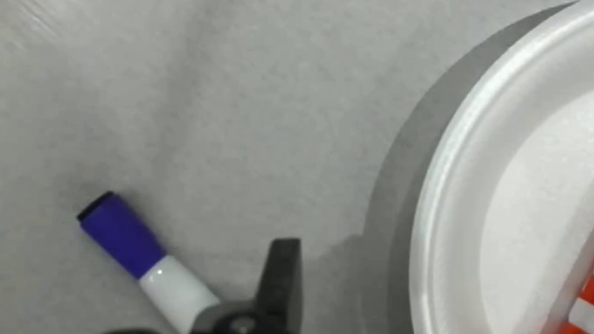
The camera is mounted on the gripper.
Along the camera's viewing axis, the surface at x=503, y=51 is 25.7cm out.
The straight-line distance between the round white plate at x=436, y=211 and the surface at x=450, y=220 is 0.9cm.
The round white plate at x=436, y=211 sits 23.3cm from the camera.
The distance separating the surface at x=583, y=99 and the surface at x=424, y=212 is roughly 8.7cm.
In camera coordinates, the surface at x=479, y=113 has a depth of 23.2cm.
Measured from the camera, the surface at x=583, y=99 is 25.5cm away.
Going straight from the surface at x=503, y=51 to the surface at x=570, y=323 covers 11.4cm.
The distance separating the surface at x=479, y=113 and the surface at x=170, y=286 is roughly 13.1cm.
